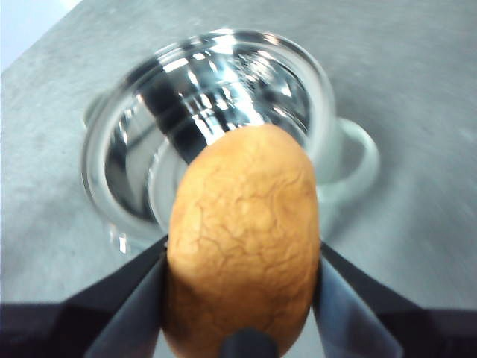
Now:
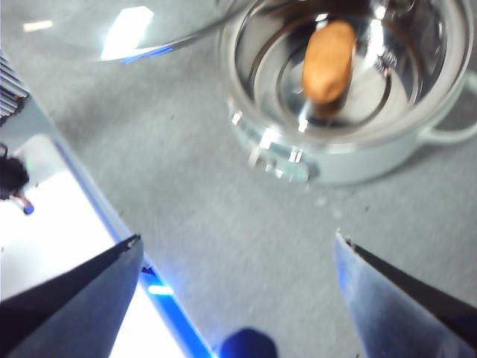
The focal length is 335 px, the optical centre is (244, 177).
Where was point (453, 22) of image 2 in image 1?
[306, 79]
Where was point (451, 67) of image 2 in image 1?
[315, 119]
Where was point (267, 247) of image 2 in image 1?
out of view
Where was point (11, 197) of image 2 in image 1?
out of view
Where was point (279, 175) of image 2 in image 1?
hidden
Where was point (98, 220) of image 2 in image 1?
out of view
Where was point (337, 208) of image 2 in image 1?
hidden
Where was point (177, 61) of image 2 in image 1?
[77, 192]
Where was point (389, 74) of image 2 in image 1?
hidden
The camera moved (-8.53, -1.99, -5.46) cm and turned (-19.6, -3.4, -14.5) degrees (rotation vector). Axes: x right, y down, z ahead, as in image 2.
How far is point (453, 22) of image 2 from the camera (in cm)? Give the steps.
In image 1: (306, 79)
Lens distortion: small
With the camera's turn undone = (306, 79) rotated by (19.6, 3.4, 14.5) degrees = (383, -40)
Shift in x = 383 − 453 = -70 px
Pixels from centre = 383 − 244 = 139 px
Depth = (focal length × move right − pixels from centre × move ahead) / shift = (335 × (-8.53) − 139 × (-5.46)) / (-70) = (-2857.55 − (-758.94)) / (-70) = -2098.61 / (-70) = 30.0 cm
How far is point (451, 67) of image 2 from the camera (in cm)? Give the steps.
In image 1: (315, 119)
Lens distortion: small
With the camera's turn undone = (315, 119) rotated by (19.6, 3.4, 14.5) degrees = (376, 14)
Shift in x = 376 − 451 = -75 px
Pixels from centre = 376 − 244 = 132 px
Depth = (focal length × move right − pixels from centre × move ahead) / shift = (335 × (-8.53) − 132 × (-5.46)) / (-75) = (-2857.55 − (-720.72)) / (-75) = -2136.83 / (-75) = 28.5 cm
